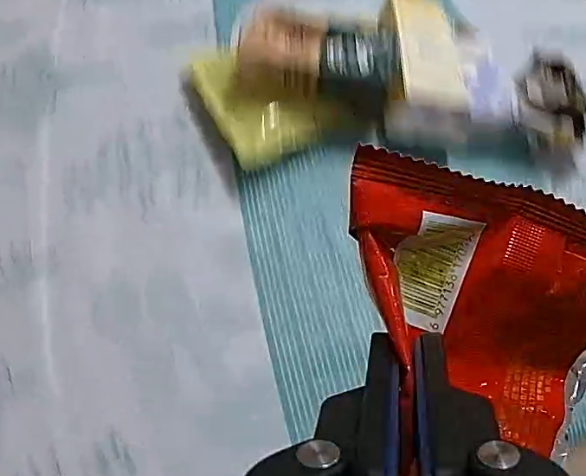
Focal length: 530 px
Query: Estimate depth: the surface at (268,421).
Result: It's roughly 29.0 centimeters from the lens.
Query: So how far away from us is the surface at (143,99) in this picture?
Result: About 38.7 centimeters.
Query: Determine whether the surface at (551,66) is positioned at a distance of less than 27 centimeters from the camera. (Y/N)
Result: N
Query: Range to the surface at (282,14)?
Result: It's 35.6 centimeters away.
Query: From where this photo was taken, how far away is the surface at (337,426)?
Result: It's 9.0 centimeters away.
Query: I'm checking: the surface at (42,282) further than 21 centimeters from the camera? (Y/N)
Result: Y
